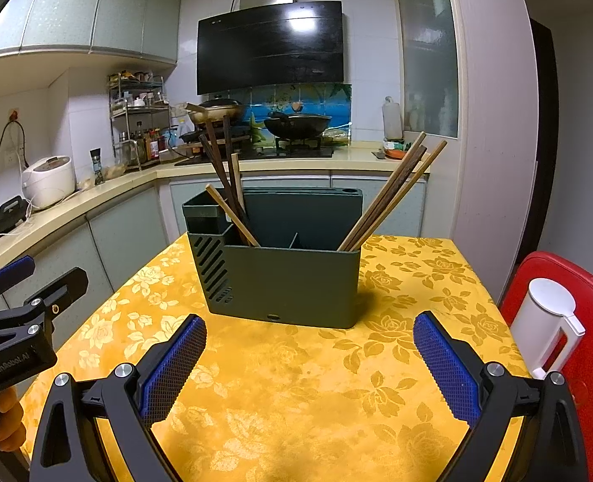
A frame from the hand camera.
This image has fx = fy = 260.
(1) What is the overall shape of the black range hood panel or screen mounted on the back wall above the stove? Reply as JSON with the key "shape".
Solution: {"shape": "rectangular"}
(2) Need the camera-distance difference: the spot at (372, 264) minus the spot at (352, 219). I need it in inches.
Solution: Approx. 6.2 inches
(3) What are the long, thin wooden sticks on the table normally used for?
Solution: Picking up food
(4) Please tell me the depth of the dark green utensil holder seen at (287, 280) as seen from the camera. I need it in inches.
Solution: Approx. 11.7 inches
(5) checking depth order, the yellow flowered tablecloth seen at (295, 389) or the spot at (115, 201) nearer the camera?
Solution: The yellow flowered tablecloth seen at (295, 389)
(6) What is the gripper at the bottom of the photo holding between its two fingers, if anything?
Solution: Nothing
